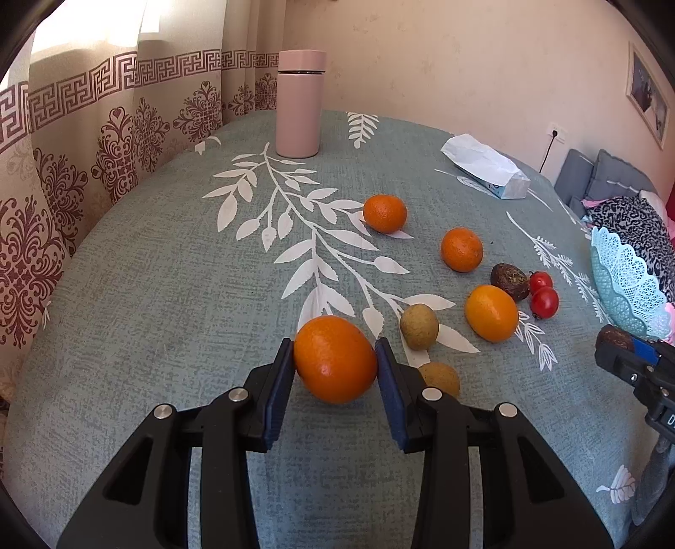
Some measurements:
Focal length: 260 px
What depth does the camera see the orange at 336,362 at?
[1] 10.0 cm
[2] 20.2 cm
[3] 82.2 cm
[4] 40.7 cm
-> 1
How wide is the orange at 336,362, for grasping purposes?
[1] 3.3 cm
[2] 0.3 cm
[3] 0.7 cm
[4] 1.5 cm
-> 1
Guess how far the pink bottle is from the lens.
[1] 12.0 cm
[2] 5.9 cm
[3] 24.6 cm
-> 3
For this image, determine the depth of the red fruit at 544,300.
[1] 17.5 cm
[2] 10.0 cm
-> 1
